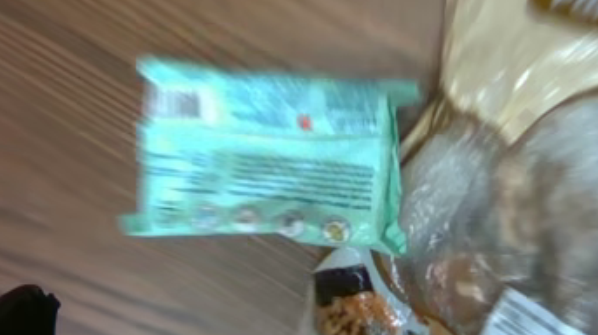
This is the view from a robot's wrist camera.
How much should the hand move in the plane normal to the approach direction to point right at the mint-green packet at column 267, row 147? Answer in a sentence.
It's 37 millimetres to the left and 41 millimetres down in the gripper's frame.
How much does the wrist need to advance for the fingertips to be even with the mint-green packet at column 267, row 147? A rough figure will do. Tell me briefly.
Around 137 millimetres to go.
